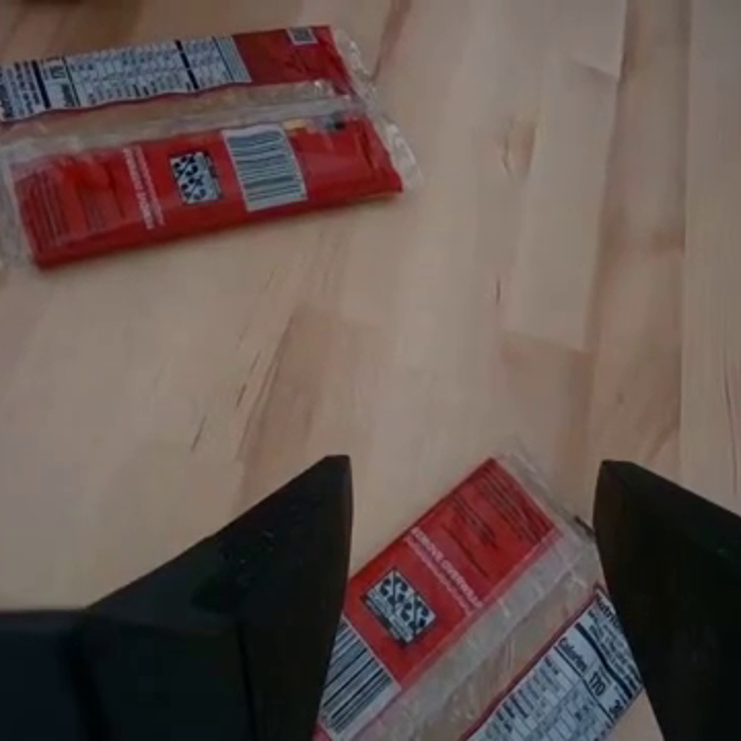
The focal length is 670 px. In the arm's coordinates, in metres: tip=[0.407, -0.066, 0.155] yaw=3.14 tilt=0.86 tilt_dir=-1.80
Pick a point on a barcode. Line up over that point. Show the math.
Barcode: pixel (268, 175)
Going straight down, the gripper lands at: (342, 622)
Gap right in the image ≈ -0.047 m
Gap up in the image ≈ 0.181 m
Image right, in the arm's axes = (cos(yaw), sin(yaw)) = (cos(3.14), sin(3.14)) = (-1.000, 0.002)
Image up, in the arm's axes = (-sin(yaw), cos(yaw)) = (-0.002, -1.000)
Move = gap right · image right + gap up · image up = -0.047 · (-1.000, 0.002) + 0.181 · (-0.002, -1.000) = (0.047, -0.181) m
Goal = tip + move = (0.407, -0.066) + (0.047, -0.181) = (0.454, -0.247) m
Length of the move = √(0.047² + (-0.181)²) = 0.187 m
Already lined up (within 0.02 m)? 0.187 ≥ 0.02, so no
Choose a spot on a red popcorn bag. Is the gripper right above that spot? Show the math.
Red popcorn bag: pixel (145, 145)
Going straight down, the gripper lands at: (342, 622)
Gap right in the image ≈ -0.099 m
Gap up in the image ≈ 0.185 m
Image right, in the arm's axes = (cos(yaw), sin(yaw)) = (cos(3.14), sin(3.14)) = (-1.000, 0.002)
Image up, in the arm's axes = (-sin(yaw), cos(yaw)) = (-0.002, -1.000)
Move = gap right · image right + gap up · image up = -0.099 · (-1.000, 0.002) + 0.185 · (-0.002, -1.000) = (0.099, -0.185) m
Goal = tip + move = (0.407, -0.066) + (0.099, -0.185) = (0.506, -0.251) m
Length of the move = √(0.099² + (-0.185)²) = 0.210 m
Lined up (within 0.02 m)? 0.210 ≥ 0.02, so no
